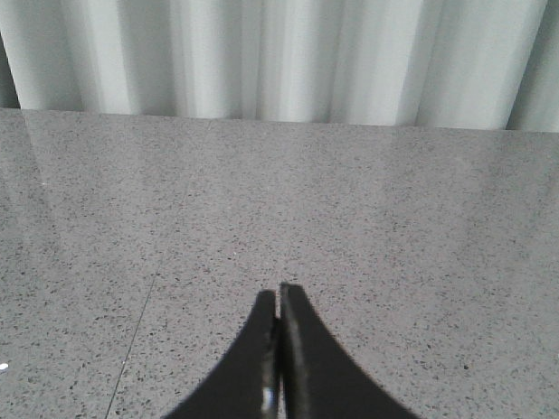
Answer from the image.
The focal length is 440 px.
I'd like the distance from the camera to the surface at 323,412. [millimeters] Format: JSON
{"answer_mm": 64}
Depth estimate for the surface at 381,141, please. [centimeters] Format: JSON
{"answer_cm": 62.6}
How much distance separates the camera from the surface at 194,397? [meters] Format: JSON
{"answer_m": 0.069}
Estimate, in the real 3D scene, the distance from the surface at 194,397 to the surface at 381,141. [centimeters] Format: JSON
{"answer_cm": 59.2}
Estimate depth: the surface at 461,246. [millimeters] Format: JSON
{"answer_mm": 437}
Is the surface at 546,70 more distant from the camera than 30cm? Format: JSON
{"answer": true}
